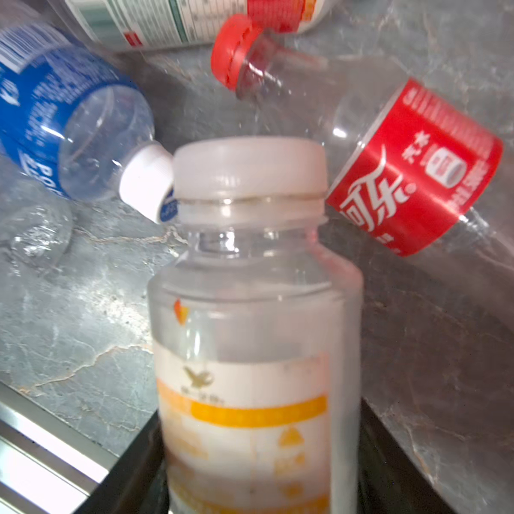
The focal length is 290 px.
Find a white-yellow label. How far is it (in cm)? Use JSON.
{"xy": [244, 416], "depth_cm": 6.0}
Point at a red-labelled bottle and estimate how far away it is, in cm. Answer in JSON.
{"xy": [430, 184], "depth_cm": 11.0}
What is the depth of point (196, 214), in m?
0.07
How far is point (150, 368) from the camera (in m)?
0.17
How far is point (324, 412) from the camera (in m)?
0.07
